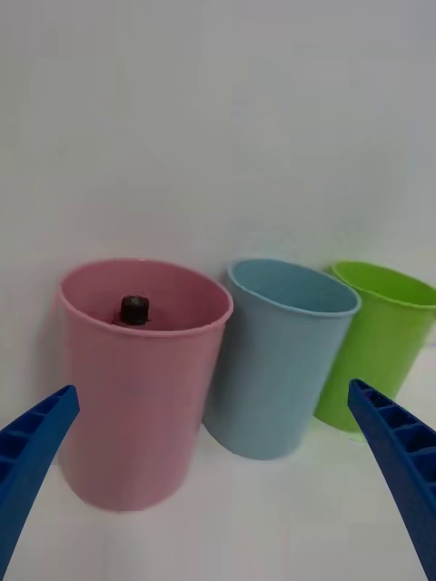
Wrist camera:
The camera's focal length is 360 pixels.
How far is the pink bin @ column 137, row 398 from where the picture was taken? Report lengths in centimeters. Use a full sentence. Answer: The range from the camera to the pink bin @ column 137, row 398 is 30.5 centimeters.
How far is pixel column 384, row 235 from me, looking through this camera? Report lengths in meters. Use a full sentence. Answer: The camera sees pixel column 384, row 235 at a depth of 0.585 meters.
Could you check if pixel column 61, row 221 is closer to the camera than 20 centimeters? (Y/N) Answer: N
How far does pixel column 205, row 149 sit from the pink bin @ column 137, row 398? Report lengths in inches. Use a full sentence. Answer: As the crow flies, the pink bin @ column 137, row 398 to pixel column 205, row 149 is 10.9 inches.
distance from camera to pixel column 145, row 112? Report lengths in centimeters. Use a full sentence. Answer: In camera coordinates, pixel column 145, row 112 has a depth of 36.3 centimeters.
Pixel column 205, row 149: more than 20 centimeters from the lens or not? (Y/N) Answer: Y
